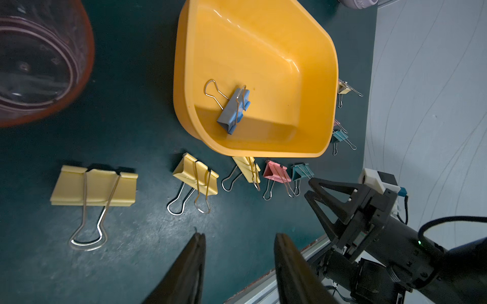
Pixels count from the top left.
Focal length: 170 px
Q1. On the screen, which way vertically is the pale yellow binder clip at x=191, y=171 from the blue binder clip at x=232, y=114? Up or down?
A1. down

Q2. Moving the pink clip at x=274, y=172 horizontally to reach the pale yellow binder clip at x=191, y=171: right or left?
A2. left

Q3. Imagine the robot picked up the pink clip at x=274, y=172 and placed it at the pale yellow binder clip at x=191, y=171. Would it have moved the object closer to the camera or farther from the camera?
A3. closer

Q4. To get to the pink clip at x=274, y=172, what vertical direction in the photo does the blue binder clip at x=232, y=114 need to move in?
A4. down

